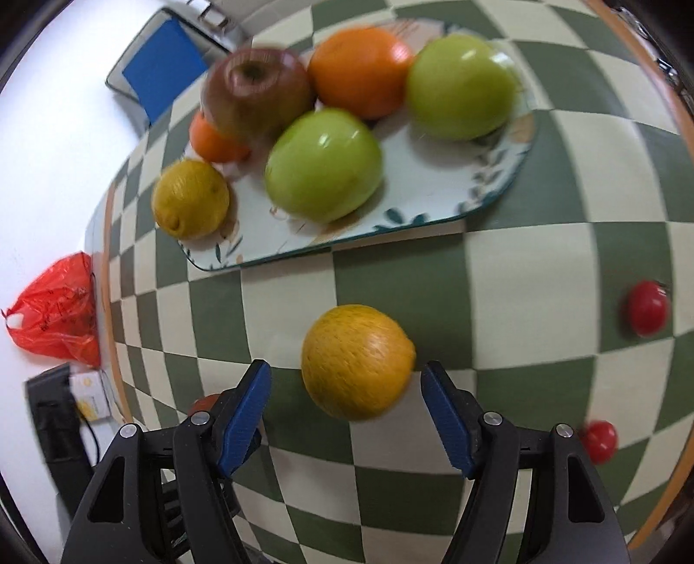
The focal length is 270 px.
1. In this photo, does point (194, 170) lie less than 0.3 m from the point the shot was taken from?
Yes.
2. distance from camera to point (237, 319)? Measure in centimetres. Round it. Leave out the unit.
20
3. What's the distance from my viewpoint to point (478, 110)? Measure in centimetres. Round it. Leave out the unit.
8
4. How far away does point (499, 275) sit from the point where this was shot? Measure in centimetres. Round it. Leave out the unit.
12
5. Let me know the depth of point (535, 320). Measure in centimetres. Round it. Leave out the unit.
12
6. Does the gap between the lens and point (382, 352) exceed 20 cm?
No.
